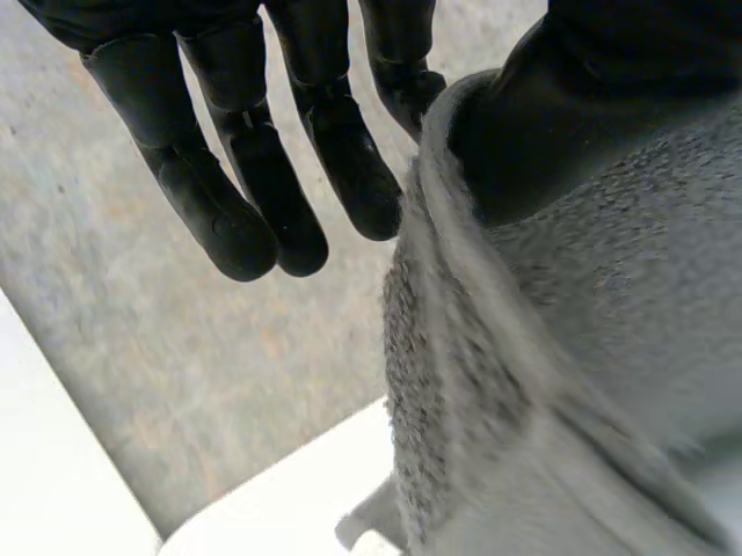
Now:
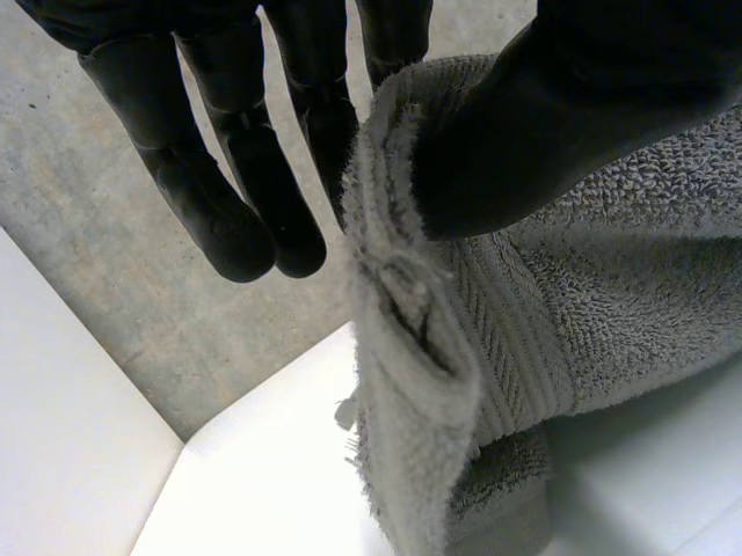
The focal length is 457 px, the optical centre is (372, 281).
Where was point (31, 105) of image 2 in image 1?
[60, 189]
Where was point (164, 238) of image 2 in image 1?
[169, 323]
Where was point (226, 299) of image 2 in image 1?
[225, 389]
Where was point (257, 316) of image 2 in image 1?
[255, 408]
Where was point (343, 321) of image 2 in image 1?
[342, 417]
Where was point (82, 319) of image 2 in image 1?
[76, 400]
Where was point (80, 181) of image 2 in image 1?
[95, 262]
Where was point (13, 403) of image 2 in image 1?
out of view
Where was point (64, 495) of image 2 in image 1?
out of view
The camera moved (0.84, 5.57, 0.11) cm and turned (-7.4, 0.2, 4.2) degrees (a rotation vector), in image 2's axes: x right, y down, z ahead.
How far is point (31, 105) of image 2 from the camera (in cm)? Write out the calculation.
Same point in image 1: (60, 189)
Lens distortion: small
Without the rotation = (60, 189) rotated by (7.4, -0.2, -4.2) degrees = (39, 150)
Parallax in y = 150 - 105 = 45 px
Pixels from centre = 150 - 281 = -131 px
Depth = (focal length · move down - pixels from centre · move ahead) / parallax = (457 · 5.57 - (-131) · 0.11) / 45 = (2545.49 - (-14.41)) / 45 = 2559.9 / 45 = 56.9 cm
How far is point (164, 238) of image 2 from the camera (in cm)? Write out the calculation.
Same point in image 1: (169, 323)
Lens distortion: small
Without the rotation = (169, 323) rotated by (7.4, -0.2, -4.2) degrees = (170, 279)
Parallax in y = 279 - 238 = 41 px
Pixels from centre = 279 - 281 = -2 px
Depth = (focal length · move down - pixels from centre · move ahead) / parallax = (457 · 5.57 - (-2) · 0.11) / 41 = (2545.49 - (-0.22)) / 41 = 2545.71 / 41 = 62.1 cm
